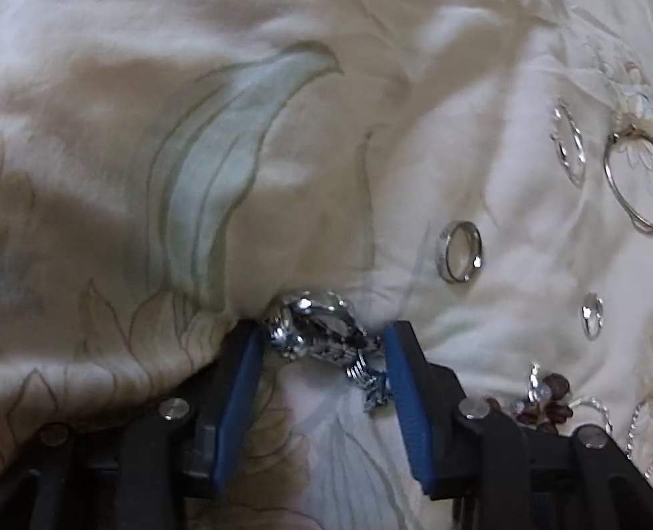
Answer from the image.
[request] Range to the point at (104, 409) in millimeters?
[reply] That's 70 mm.
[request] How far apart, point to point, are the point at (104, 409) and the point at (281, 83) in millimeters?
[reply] Looks like 81 mm.
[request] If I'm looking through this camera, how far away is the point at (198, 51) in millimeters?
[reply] Approximately 78 mm.
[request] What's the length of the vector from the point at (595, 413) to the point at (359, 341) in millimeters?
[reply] Straight line: 125 mm.
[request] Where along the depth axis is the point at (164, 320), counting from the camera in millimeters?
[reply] Somewhere near 77 mm.
